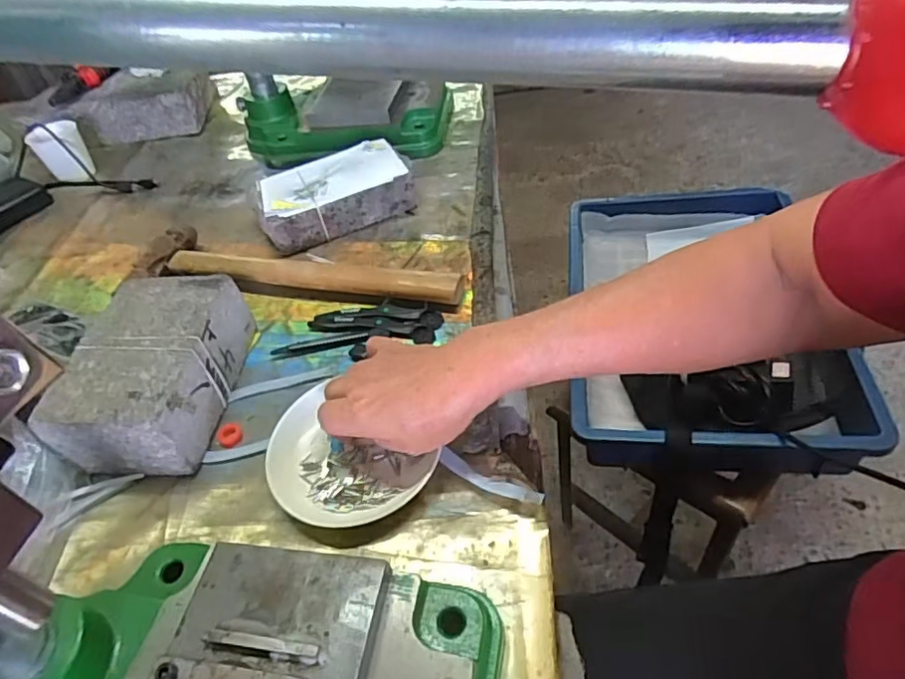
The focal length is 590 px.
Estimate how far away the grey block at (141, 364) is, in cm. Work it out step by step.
Endpoints: (224, 275), (93, 473)
True size: about 18.2 cm
Apparent size = sqrt((224 - 93)^2 + (473 - 275)^2) = 237 px
Distance = focal length * true size / apparent size = 590 * 18.2 / 237 = 45.3 cm
